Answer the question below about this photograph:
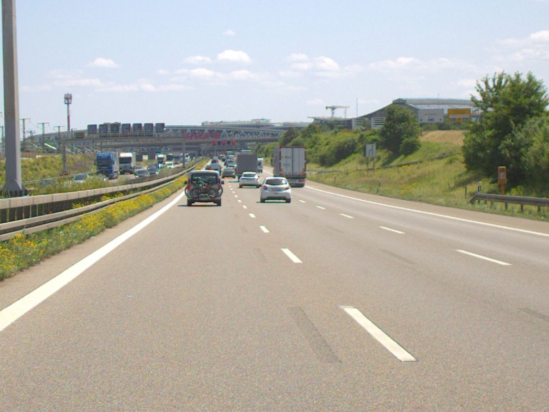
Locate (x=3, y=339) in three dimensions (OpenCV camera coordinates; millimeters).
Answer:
(-2577, 1265, 16989)

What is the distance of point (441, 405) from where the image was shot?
12.4m

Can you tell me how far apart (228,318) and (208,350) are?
3699mm

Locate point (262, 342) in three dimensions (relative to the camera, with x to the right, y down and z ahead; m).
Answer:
(-0.11, 1.30, 17.25)

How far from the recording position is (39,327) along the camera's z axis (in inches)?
727

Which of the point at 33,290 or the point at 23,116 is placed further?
the point at 23,116

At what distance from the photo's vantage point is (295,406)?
486 inches

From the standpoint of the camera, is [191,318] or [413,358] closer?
[413,358]

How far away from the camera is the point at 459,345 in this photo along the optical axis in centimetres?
1696

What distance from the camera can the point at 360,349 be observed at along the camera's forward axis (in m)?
16.5

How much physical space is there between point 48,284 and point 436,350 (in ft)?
35.1

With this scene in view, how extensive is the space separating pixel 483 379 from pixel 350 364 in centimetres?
149

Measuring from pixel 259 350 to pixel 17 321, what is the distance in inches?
161

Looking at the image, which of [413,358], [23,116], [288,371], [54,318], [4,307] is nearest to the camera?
[288,371]

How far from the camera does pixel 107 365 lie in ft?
48.7

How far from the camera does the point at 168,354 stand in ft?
52.1

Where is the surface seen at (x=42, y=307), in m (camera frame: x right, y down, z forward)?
(-2.75, 1.19, 21.19)

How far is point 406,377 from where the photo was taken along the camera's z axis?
14146mm

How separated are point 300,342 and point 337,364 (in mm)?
1954

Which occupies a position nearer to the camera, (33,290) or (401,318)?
(401,318)

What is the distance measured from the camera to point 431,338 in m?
17.7

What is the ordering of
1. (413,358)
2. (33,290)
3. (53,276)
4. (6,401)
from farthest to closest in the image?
(53,276), (33,290), (413,358), (6,401)

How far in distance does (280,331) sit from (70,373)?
4336 millimetres
